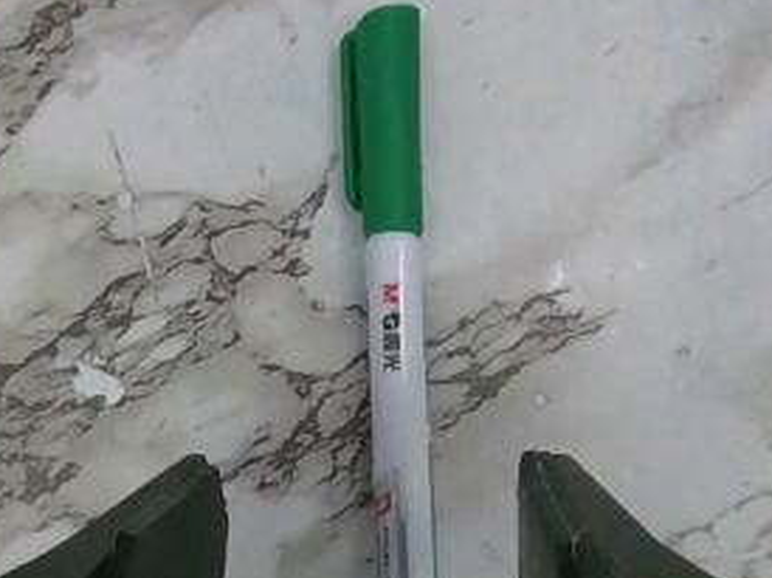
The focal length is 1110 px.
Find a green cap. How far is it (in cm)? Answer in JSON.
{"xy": [384, 164], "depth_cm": 19.5}
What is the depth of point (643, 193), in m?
0.212
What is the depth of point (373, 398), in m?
0.192
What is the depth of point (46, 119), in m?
0.196
